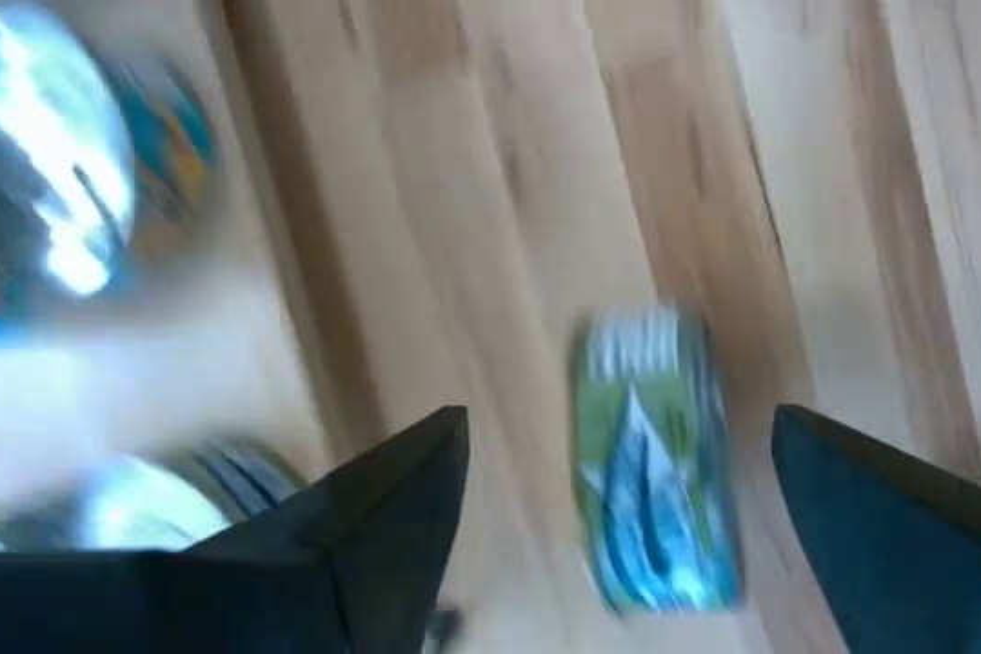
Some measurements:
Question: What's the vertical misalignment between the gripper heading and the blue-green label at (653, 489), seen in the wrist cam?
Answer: Down 37 millimetres

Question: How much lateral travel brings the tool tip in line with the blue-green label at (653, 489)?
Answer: Right 11 millimetres

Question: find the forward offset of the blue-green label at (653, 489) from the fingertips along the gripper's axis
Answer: Approx. 36 millimetres

